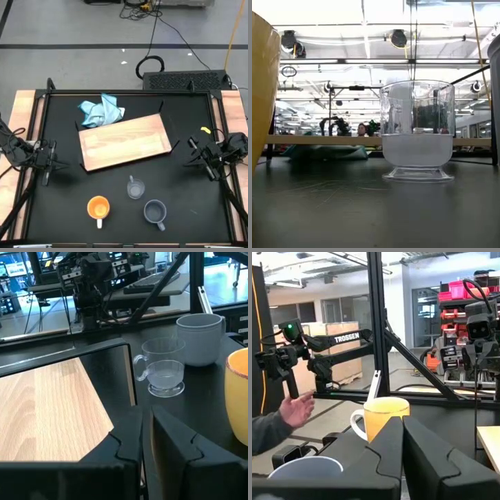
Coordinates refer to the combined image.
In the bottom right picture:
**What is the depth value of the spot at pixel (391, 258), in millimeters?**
4978 mm

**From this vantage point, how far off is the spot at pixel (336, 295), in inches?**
199.5 in

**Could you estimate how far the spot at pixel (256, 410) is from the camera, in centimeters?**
255.8 cm

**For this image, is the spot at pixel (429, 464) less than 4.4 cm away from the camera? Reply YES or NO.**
NO

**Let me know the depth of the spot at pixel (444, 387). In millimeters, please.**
741 mm

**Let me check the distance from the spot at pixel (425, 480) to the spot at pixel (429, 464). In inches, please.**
0.3 in

